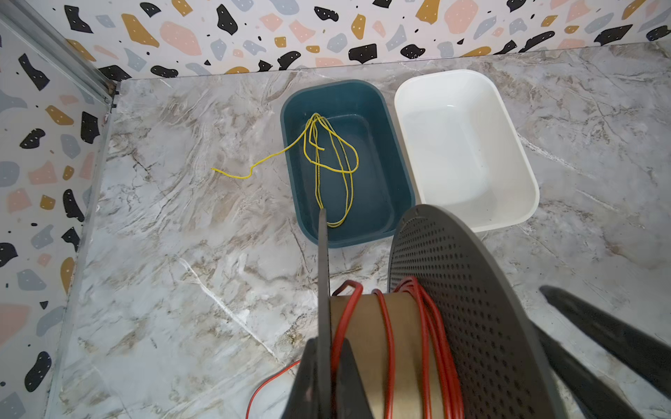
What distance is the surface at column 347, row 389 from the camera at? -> 6.8 cm.
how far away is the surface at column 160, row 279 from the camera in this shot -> 36.3 cm.
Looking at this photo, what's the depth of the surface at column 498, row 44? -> 47.2 cm.
